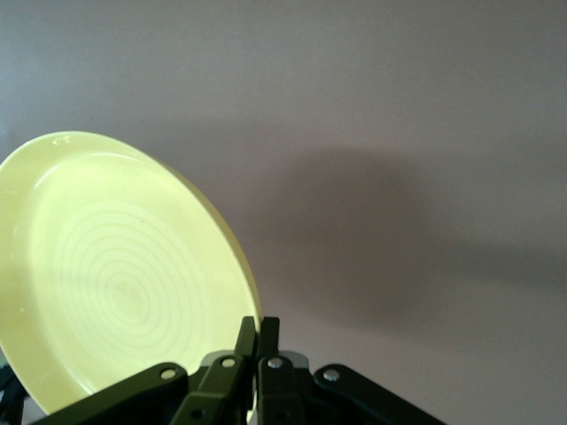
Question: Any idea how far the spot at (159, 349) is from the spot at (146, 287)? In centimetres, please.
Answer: 4.0 centimetres

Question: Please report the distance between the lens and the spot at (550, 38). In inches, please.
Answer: 9.7 inches

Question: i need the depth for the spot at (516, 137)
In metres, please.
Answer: 0.273 metres

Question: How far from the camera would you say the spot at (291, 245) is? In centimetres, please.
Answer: 38.2 centimetres

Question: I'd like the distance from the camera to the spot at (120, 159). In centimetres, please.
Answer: 17.6 centimetres

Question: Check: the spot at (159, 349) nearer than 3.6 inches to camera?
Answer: No

